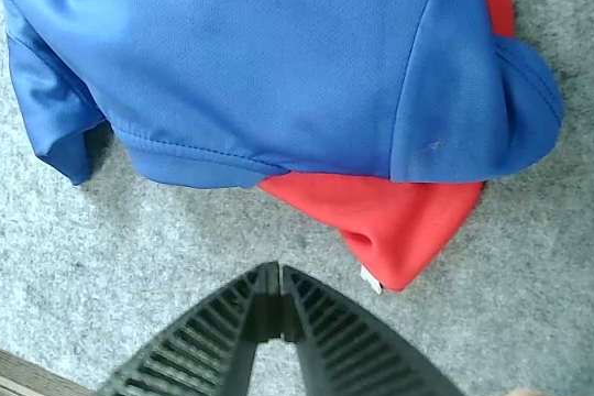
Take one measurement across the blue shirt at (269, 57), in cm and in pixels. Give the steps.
True size ~ 26.8 cm
Edge pixels: (10, 57), (539, 57)
Size in the image = 539 - 10 = 529 px
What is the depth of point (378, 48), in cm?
18.7
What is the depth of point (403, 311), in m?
0.262
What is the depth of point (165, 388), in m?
0.084
